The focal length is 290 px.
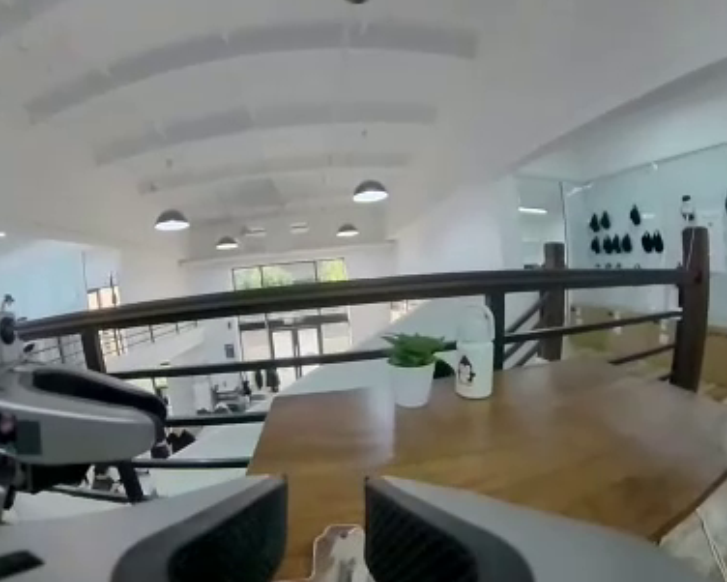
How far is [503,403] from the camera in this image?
1.941 ft

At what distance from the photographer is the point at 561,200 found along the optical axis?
4032mm

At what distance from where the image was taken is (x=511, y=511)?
0.064 meters

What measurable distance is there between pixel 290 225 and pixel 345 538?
22.067ft

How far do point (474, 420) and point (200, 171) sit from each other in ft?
18.669

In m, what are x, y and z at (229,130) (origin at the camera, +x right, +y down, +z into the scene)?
(-1.960, -2.507, 3.923)

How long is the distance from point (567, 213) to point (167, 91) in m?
5.691

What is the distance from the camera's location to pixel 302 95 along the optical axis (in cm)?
358.4

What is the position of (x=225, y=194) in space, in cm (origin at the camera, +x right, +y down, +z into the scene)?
(-279.9, -207.3, 553.8)

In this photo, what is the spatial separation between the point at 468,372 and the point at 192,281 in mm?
6886

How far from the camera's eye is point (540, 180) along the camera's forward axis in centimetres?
391.1

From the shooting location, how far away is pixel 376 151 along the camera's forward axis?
5.154m

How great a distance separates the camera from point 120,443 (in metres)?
0.102

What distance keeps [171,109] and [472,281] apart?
14.448ft

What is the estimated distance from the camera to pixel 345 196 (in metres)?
6.618

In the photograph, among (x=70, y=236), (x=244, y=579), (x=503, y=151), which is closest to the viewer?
(x=244, y=579)

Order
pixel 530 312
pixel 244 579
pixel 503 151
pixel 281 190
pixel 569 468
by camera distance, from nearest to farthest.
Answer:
pixel 244 579, pixel 569 468, pixel 530 312, pixel 503 151, pixel 281 190

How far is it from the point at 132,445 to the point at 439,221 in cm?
528.6

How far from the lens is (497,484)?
33.7 cm

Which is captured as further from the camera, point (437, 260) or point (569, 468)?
point (437, 260)

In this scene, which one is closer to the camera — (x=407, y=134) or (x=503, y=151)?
(x=503, y=151)

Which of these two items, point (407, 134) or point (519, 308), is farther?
point (407, 134)

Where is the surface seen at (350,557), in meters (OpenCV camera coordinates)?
(-0.004, 0.245, 0.203)
